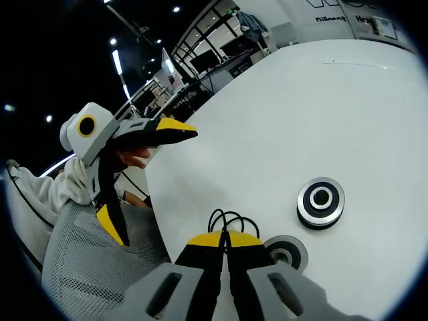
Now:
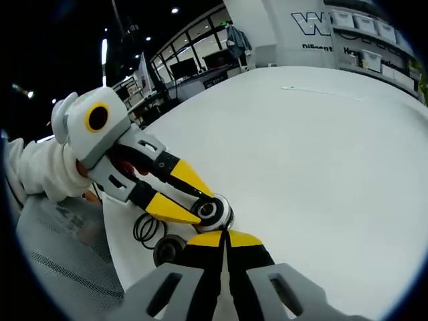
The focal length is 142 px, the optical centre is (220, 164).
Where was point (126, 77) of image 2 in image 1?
[147, 81]
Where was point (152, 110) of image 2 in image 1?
[182, 107]
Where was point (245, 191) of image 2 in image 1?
[338, 169]
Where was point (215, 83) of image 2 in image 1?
[241, 69]
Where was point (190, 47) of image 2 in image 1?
[204, 41]
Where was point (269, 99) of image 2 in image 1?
[316, 74]
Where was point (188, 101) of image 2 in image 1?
[225, 89]
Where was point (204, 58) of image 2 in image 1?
[222, 48]
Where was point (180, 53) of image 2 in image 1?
[196, 48]
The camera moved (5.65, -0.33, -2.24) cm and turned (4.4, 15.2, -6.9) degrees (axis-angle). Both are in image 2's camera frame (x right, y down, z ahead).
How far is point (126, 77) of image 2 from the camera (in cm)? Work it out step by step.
Match in image 1: (147, 81)
Lens distortion: too large to triangulate
Depth by eye ≈ 364.8 cm
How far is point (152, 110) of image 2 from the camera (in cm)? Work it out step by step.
Match in image 1: (182, 107)
Lens distortion: too large to triangulate
Depth by eye ≈ 280.3 cm
